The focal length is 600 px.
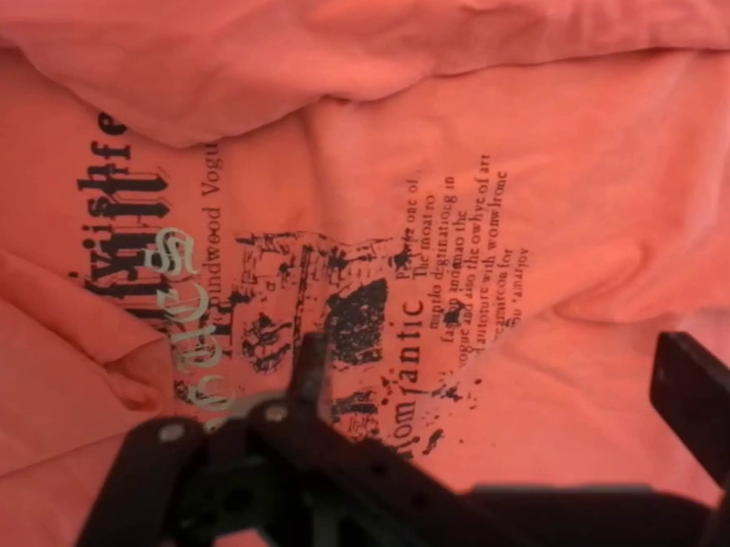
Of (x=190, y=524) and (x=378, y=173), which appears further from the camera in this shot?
(x=378, y=173)

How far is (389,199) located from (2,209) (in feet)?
0.591

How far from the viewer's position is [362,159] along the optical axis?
0.922 ft

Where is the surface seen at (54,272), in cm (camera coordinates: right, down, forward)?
(-15.0, -0.1, 29.1)

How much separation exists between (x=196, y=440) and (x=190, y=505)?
0.011 meters

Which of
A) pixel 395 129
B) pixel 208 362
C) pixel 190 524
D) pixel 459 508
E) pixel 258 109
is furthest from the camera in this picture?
pixel 208 362

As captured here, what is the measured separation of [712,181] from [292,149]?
21.0 centimetres

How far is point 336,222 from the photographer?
28.9cm

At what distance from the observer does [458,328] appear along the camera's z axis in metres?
0.316

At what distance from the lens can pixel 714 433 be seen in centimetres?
13.0

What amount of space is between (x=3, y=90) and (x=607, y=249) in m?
0.294

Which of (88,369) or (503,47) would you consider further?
(88,369)

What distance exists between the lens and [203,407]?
32.3 cm

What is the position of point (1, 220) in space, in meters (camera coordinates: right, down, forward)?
(-0.169, -0.025, 0.280)

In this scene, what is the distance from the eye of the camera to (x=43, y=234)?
0.933 feet

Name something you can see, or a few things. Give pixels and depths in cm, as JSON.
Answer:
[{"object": "folded sleeve", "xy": [371, 38], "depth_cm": 25.0}, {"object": "flat cuff", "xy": [4, 378], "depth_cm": 30.4}]

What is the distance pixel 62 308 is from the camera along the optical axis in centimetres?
29.5

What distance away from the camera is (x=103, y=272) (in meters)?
0.293
